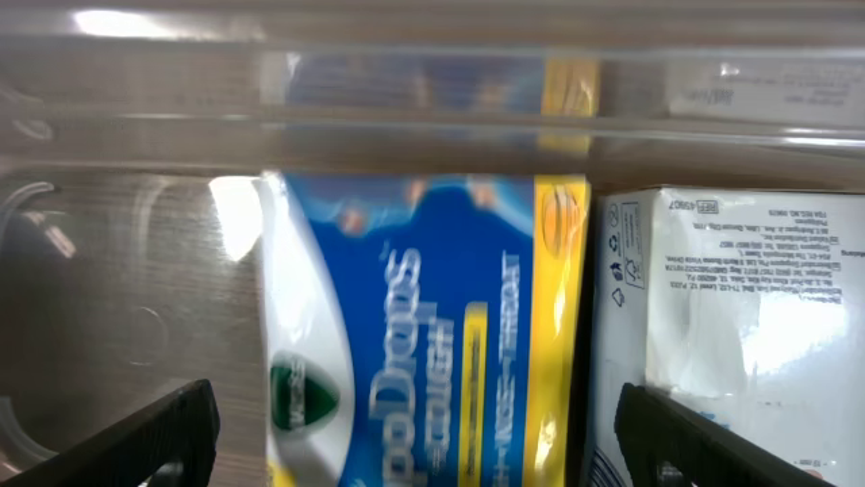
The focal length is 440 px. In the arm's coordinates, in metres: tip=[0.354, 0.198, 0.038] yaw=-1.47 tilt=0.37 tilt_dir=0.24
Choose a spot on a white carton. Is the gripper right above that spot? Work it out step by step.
White carton: pixel (731, 298)
Where the gripper would land: (436, 339)
Error right in the picture ≈ 0.067 m
Error up in the picture ≈ 0.022 m
Picture right, in the arm's axes = (cos(yaw), sin(yaw)) = (cos(-1.47), sin(-1.47)) = (0.101, -0.995)
Picture up, in the arm's axes = (-sin(yaw), cos(yaw)) = (0.995, 0.101)
Move = error right · picture right + error up · picture up = 0.067 · (0.101, -0.995) + 0.022 · (0.995, 0.101) = (0.029, -0.064) m
Target = tip + move = (0.354, 0.198) + (0.029, -0.064) = (0.383, 0.134) m
Length of the move = √(0.029² + (-0.064)²) = 0.070 m
Lined up (within 0.02 m)? 0.070 ≥ 0.02, so no
